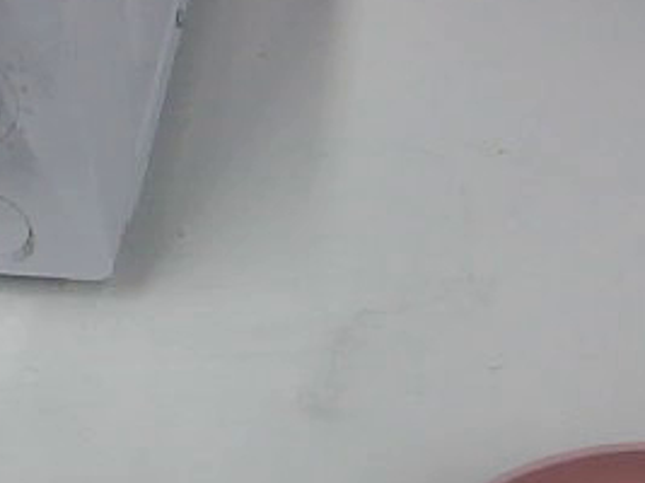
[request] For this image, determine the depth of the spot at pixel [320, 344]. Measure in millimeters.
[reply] Roughly 463 millimeters.
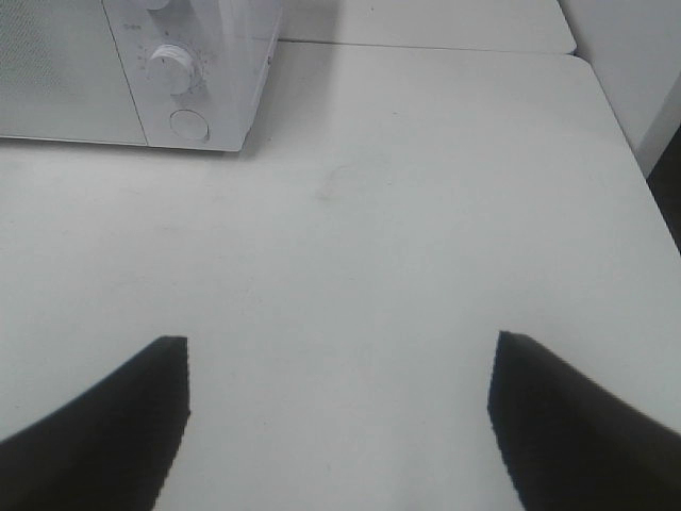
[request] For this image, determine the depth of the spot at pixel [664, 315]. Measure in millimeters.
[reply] Roughly 421 millimeters.
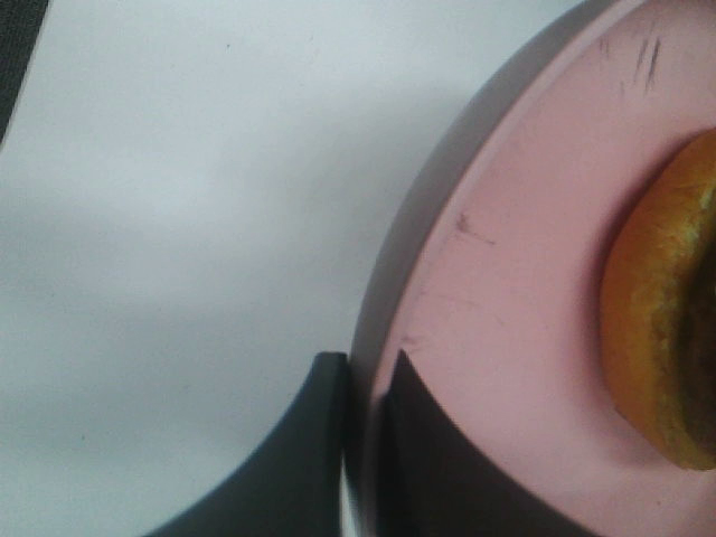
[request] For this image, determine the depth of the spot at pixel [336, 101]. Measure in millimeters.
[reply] Roughly 236 millimeters.
